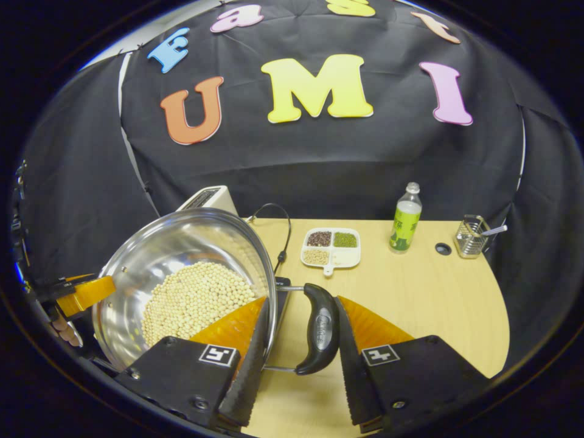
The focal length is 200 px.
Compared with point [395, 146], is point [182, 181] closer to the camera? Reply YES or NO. NO.
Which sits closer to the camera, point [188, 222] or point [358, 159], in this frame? Point [188, 222].
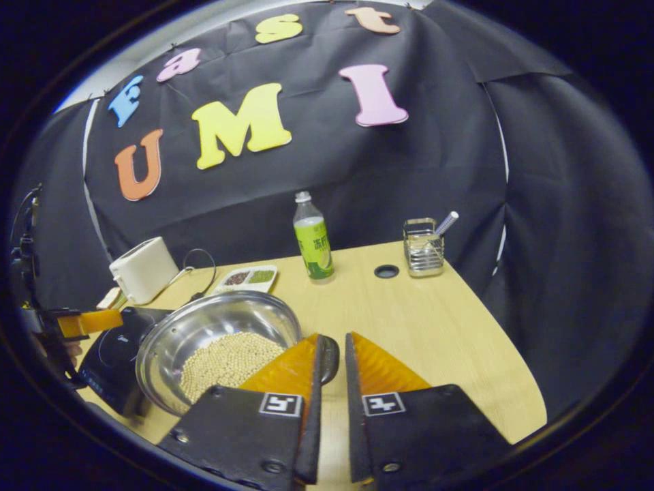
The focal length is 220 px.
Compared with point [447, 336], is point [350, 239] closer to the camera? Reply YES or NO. NO.
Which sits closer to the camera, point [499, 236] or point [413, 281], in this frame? Point [413, 281].
